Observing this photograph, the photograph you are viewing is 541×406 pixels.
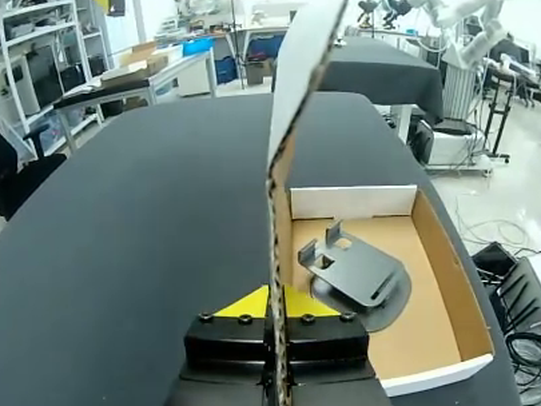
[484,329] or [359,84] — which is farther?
[359,84]

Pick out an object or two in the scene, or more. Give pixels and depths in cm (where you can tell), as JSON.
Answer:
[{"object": "lid", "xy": [283, 127]}, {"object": "phone stand", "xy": [355, 270], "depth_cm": 23.8}]

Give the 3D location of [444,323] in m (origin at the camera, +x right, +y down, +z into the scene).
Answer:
(0.149, 0.107, 0.193)

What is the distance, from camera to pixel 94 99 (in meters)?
1.216

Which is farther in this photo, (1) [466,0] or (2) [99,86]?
(2) [99,86]

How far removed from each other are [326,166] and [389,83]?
0.894 meters

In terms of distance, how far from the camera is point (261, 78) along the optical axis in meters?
3.656

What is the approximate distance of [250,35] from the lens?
3.673m

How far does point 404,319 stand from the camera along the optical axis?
8.13 inches

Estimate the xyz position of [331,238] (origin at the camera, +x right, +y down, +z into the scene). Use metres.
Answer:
(0.059, 0.035, 0.267)

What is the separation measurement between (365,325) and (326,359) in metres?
0.159

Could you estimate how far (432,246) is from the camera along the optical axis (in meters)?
0.247

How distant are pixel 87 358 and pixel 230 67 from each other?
4.145m

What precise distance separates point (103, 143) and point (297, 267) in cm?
54.7

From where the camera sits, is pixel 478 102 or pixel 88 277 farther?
pixel 478 102

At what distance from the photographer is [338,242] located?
267 mm

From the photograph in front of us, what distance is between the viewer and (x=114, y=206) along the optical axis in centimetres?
36.7

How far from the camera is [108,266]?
0.911ft
